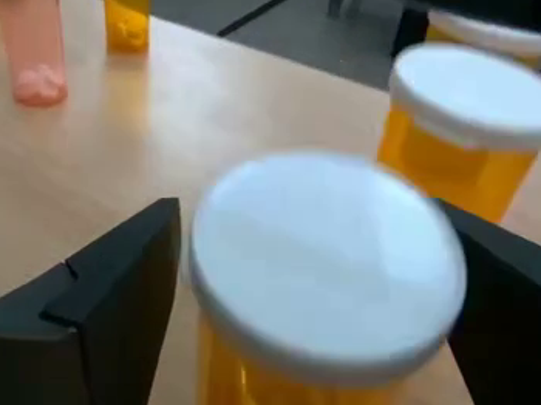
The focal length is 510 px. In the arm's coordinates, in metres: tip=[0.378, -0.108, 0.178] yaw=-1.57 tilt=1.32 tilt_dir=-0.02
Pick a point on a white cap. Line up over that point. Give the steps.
White cap: at (328, 257)
Going straight down, the gripper lands at: (286, 350)
Error right in the image ~ -0.003 m
Error up in the image ~ -0.029 m, ignoring height (the point only appears above the landing spot because of the viewpoint)
Image right, in the arm's axes = (cos(yaw), sin(yaw)) = (cos(-1.57), sin(-1.57)) = (0.001, -1.000)
Image up, in the arm's axes = (-sin(yaw), cos(yaw)) = (1.000, 0.001)
Move = error right * image right + error up * image up = -0.003 * (0.001, -1.000) + (-0.029) * (1.000, 0.001) = (-0.029, 0.003) m
Goal = tip + move = (0.378, -0.108) + (-0.029, 0.003) = (0.349, -0.105) m
Distance to move = sqrt((-0.029)**2 + 0.003**2) = 0.029 m
Already lined up (within 0.02 m)? 0.029 >= 0.02, so no
